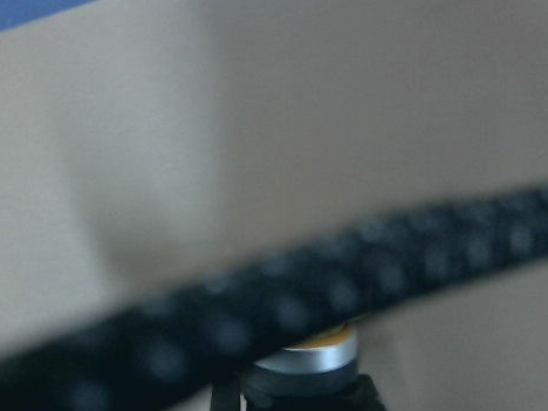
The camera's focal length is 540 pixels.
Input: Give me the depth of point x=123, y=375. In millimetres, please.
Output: I'd say 123 millimetres.
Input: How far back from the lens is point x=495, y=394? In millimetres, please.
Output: Somewhere near 187 millimetres.
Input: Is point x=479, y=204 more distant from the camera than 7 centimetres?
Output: yep
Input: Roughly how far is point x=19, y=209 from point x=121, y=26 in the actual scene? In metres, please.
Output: roughly 0.069 metres
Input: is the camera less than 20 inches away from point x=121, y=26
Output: yep
